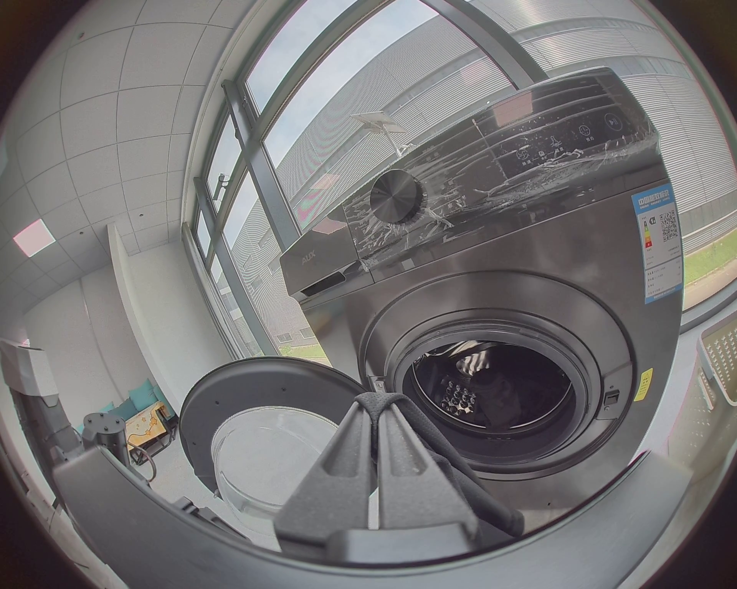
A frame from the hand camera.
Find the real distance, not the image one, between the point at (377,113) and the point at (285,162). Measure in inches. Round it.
31 in.
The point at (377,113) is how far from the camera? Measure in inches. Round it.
30 in.
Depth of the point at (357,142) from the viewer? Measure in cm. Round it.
88 cm.
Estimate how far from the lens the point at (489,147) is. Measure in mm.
143 mm.
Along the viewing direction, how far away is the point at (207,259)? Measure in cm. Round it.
282 cm.
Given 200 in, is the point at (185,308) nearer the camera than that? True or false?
True.
